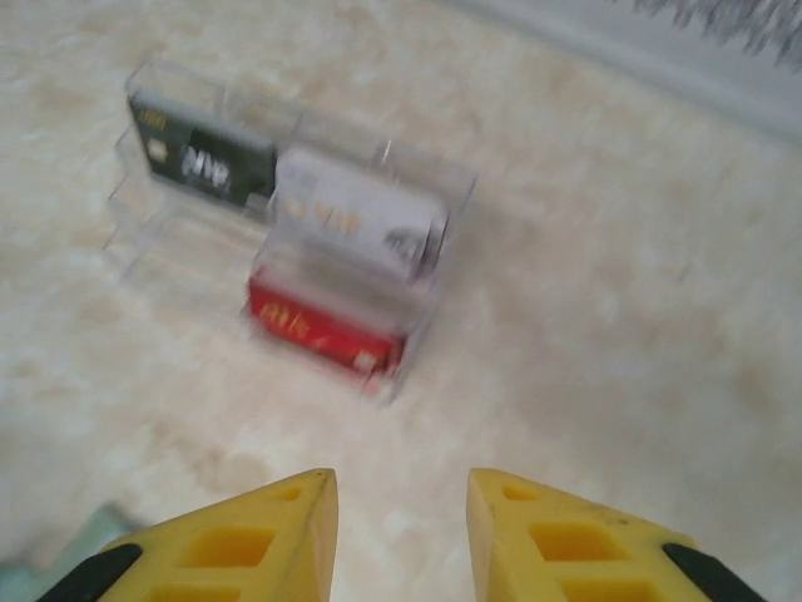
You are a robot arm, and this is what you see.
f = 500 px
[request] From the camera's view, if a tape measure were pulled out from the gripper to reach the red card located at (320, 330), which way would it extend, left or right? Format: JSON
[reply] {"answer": "left"}
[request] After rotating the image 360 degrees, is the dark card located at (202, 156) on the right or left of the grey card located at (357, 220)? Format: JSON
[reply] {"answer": "left"}
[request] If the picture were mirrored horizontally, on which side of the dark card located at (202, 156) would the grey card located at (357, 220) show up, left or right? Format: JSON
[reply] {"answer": "left"}
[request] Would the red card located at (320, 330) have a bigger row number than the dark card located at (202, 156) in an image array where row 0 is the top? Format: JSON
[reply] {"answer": "yes"}
